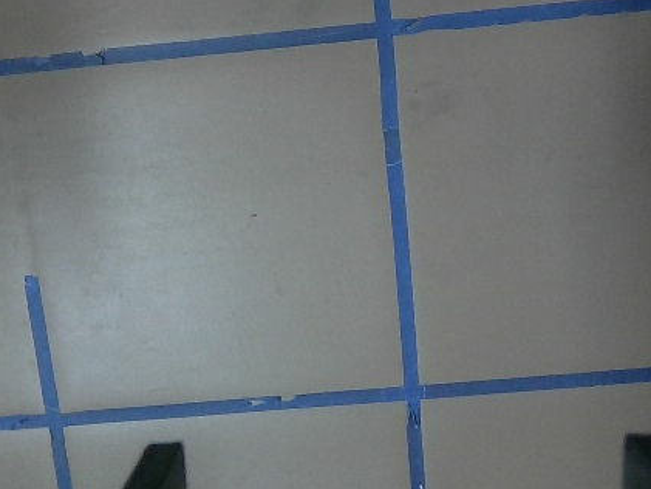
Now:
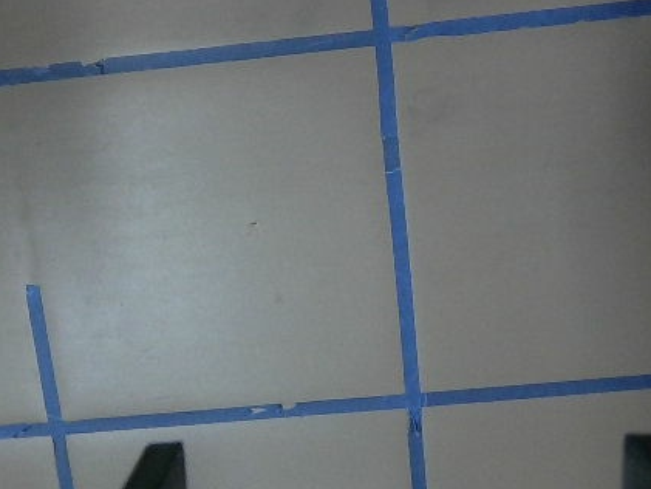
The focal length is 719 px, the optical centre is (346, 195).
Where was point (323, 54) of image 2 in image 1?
[325, 47]
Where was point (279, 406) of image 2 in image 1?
[278, 398]
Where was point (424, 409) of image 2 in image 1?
[423, 401]
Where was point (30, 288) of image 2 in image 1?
[28, 279]
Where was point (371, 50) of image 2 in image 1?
[373, 42]
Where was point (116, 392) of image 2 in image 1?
[115, 384]
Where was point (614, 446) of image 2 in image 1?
[613, 441]
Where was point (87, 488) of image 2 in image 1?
[84, 480]
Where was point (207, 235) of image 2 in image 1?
[208, 227]
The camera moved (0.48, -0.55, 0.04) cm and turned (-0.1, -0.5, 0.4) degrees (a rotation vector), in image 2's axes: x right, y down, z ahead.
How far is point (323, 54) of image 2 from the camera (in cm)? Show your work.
Same point in image 1: (325, 47)
Lens distortion: small
Without the rotation = (325, 47) rotated by (0.1, 0.5, -0.4) degrees = (330, 46)
Shift in y = 46 - 54 = -8 px, too small to triangulate
Depth by eye ~ 44.6 cm
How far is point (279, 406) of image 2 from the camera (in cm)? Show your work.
Same point in image 1: (278, 398)
Lens distortion: small
Without the rotation = (278, 398) rotated by (0.1, 0.5, -0.4) degrees = (286, 397)
Shift in y = 397 - 406 = -9 px, too small to triangulate
Depth by eye ~ 48.4 cm
